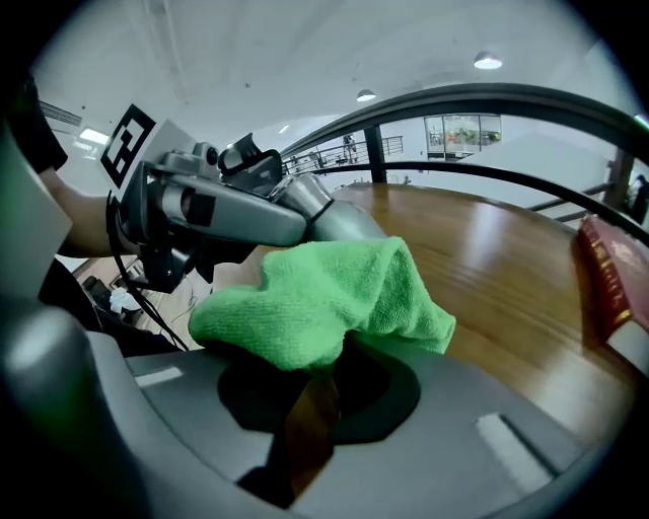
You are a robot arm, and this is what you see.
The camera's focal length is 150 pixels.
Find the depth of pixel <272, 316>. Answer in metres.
Its depth is about 0.061 metres.
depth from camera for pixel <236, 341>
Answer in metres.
Close to 0.057 metres.
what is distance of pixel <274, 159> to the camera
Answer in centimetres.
Roughly 73.1 centimetres.
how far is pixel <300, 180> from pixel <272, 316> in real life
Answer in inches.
Looks like 3.6 inches.
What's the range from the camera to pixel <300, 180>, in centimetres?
Roughly 10.5 centimetres from the viewpoint.
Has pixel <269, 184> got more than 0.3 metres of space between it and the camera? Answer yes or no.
yes
